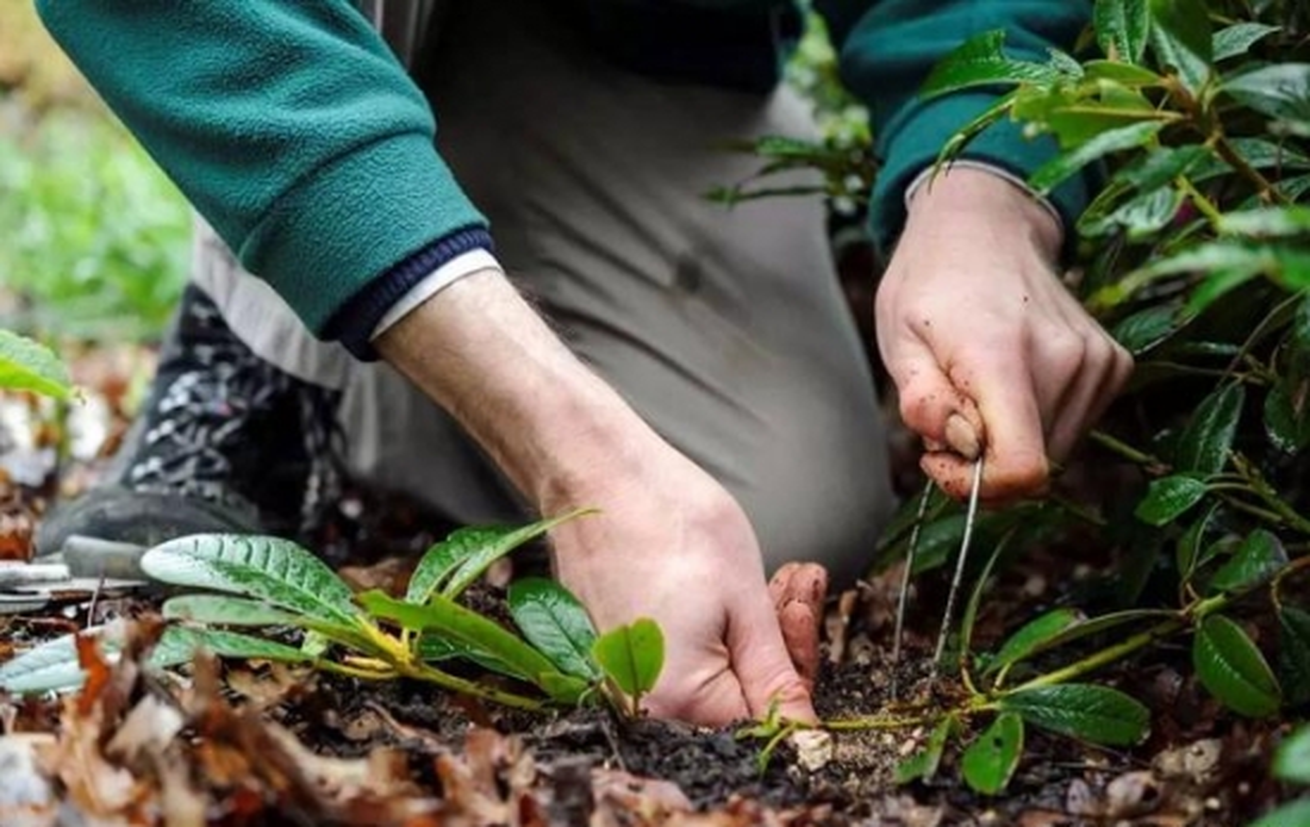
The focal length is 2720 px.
Measured across, the black hiking boot comes to 0.12 m.
Taking its longest dimension, the green leaf at (x=256, y=573) measures about 0.09 m.
The straight-line distance between the green leaf at (x=256, y=573) and the ribbed sleeve cuff at (x=396, y=289) is 0.18 m.
